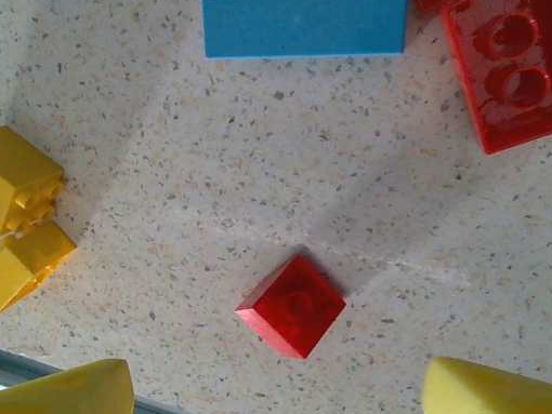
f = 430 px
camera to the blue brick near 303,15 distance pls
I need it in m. 0.130 m.
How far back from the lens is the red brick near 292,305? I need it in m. 0.180 m.
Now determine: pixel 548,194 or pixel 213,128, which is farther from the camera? Pixel 213,128.
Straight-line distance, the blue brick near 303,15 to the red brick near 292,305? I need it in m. 0.112 m.
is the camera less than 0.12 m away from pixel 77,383 Yep.
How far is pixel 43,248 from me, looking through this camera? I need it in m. 0.211 m.
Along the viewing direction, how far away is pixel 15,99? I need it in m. 0.206 m.
